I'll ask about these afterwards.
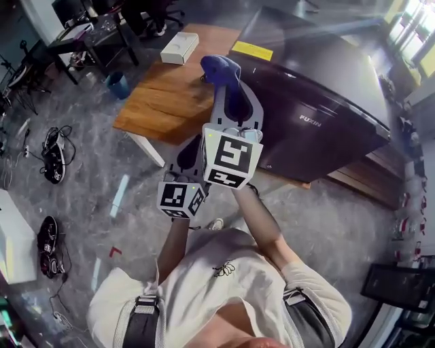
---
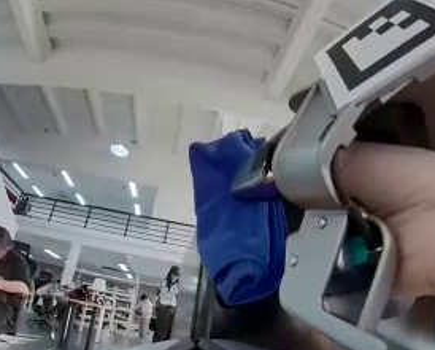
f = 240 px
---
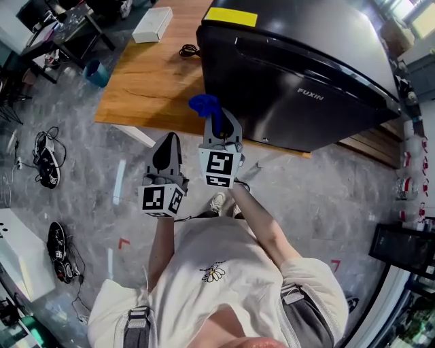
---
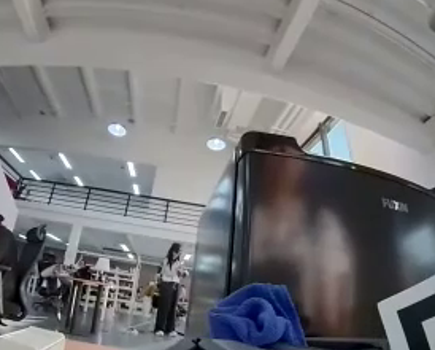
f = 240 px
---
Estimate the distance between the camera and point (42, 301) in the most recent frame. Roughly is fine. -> It's 339 cm away.
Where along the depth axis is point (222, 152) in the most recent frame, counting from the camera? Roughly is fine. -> I'd say 637 cm.
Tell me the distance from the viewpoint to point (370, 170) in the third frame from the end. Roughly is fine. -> The depth is 12 cm.
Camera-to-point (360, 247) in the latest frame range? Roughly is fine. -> Somewhere near 25 cm.
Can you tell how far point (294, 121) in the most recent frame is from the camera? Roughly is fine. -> Around 552 cm.
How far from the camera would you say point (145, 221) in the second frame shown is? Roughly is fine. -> Maybe 533 cm.
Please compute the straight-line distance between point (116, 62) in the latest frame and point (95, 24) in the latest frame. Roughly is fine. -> My estimate is 42 cm.
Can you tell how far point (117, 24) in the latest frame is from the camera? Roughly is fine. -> Estimated at 173 cm.
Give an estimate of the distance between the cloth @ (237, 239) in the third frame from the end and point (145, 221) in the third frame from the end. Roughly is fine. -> My estimate is 553 cm.
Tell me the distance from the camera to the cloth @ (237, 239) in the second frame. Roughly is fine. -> Maybe 17 cm.
